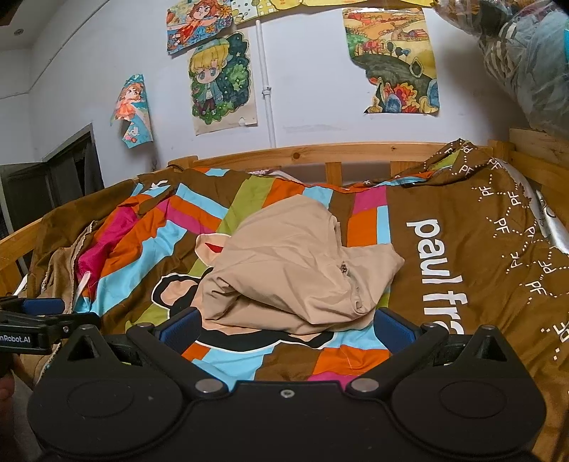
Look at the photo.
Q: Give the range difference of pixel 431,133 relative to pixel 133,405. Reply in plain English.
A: Along the depth axis, pixel 431,133 lies beyond pixel 133,405 by 62.5 cm.
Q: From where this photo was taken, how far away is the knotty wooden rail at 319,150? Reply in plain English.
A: Seen from the camera, the knotty wooden rail at 319,150 lies at a depth of 74.1 cm.
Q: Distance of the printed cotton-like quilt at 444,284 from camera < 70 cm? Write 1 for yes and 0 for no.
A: 1
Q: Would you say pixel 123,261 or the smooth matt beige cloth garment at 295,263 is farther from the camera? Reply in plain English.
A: From the camera's viewpoint, the farther of pixel 123,261 and the smooth matt beige cloth garment at 295,263 is pixel 123,261.
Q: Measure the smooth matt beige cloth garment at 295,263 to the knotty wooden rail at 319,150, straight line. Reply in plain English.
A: Measured point to point, the smooth matt beige cloth garment at 295,263 and the knotty wooden rail at 319,150 are 47.7 cm apart.
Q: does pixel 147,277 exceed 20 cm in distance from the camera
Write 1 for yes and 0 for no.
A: 1
